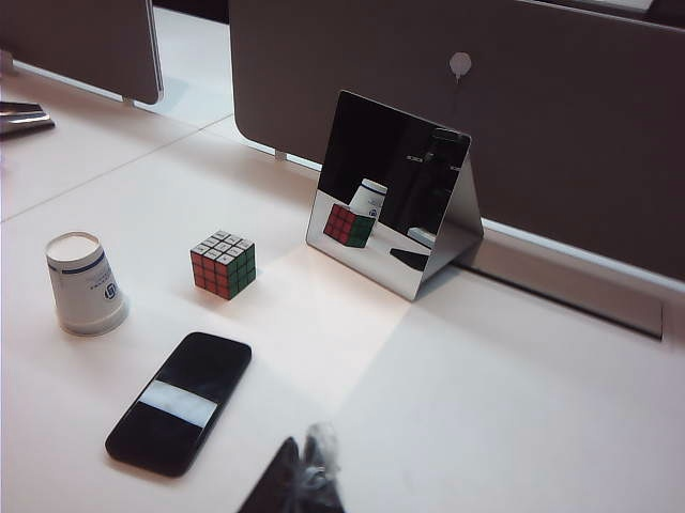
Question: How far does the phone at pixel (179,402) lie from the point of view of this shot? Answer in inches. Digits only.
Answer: 19.1

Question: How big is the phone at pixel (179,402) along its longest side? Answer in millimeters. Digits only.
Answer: 157

